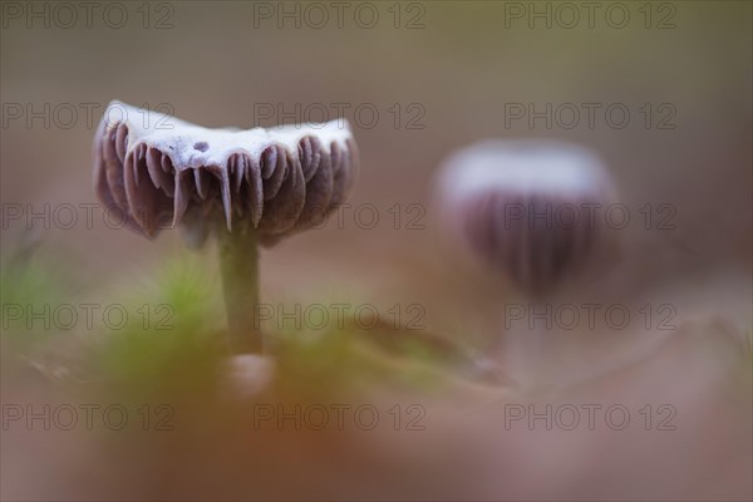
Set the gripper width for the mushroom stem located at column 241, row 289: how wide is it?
4 mm.
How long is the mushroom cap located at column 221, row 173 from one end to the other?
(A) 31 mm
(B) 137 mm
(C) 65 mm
A
